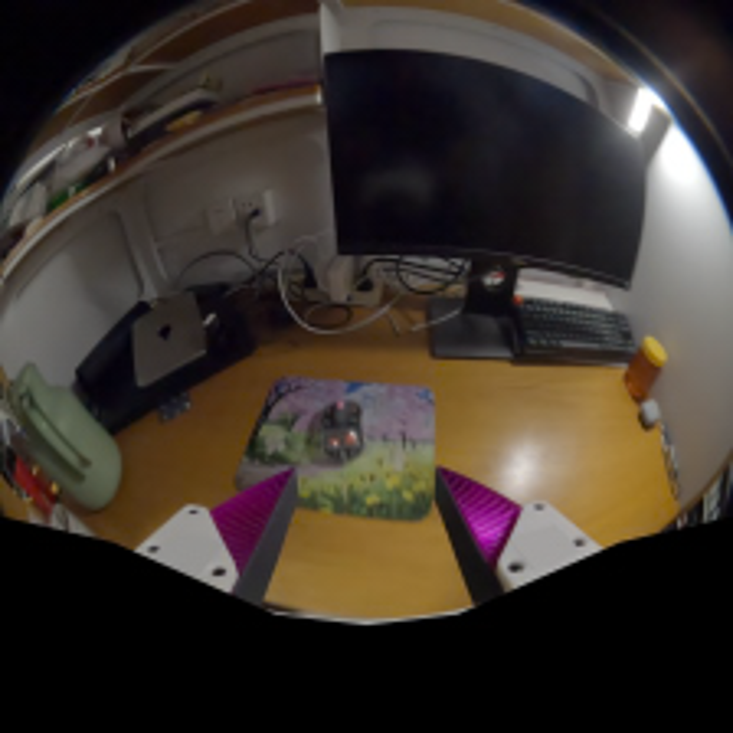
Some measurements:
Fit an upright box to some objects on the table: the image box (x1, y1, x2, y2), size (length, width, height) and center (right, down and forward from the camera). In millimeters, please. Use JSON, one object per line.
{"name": "colorful mouse pad", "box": [236, 376, 435, 520], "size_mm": [264, 207, 34], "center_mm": [-38, 93, 381]}

